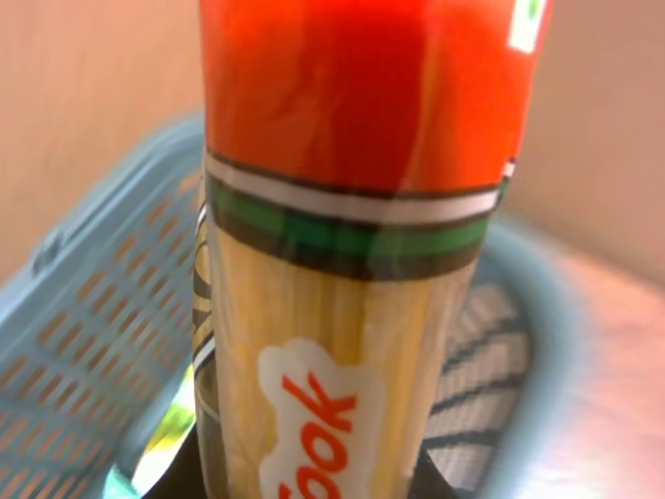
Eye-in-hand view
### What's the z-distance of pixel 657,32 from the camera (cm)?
about 40cm

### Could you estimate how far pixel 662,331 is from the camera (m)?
about 0.56m

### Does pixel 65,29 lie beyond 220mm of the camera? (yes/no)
yes

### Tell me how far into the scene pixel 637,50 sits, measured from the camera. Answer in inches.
about 16in

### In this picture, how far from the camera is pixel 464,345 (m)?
about 0.34m

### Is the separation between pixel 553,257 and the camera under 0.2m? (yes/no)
no

